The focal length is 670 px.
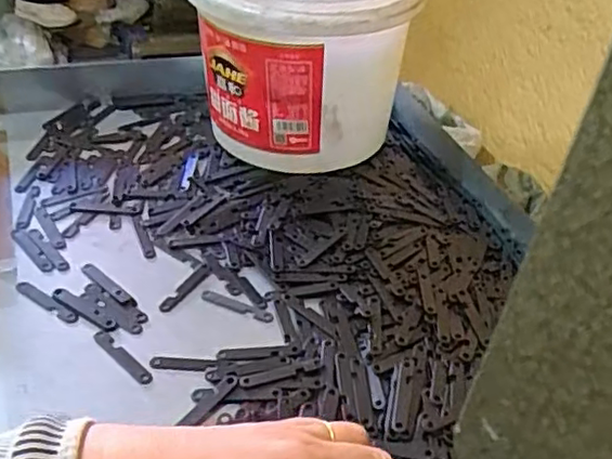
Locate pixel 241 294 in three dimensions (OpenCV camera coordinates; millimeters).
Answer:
(-44, 45, 460)

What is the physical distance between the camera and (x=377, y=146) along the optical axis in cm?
58.8

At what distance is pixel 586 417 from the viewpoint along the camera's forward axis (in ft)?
0.241

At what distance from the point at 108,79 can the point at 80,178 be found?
0.142 metres

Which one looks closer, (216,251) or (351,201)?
(216,251)

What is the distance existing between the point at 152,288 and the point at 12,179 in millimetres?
170

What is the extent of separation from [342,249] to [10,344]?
0.751 feet

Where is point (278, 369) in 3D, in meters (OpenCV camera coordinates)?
(-0.016, 0.085, 0.405)

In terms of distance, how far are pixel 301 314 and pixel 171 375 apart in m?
0.095

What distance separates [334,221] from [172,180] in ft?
0.451

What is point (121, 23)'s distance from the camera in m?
2.388

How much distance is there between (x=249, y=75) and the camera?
0.521 m

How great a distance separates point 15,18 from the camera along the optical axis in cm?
222.5

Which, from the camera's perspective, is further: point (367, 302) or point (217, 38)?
point (217, 38)

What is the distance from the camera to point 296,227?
513 mm

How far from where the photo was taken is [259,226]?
51.0 cm

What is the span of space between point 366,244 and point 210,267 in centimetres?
11.6

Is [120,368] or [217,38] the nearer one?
[120,368]

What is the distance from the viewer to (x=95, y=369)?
39.7 cm

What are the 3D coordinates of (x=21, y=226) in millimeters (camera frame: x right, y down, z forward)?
(-204, -2, 490)

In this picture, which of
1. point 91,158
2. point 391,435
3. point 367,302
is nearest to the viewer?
point 391,435

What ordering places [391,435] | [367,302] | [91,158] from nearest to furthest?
[391,435] → [367,302] → [91,158]

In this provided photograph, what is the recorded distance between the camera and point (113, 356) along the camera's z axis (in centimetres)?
40.7
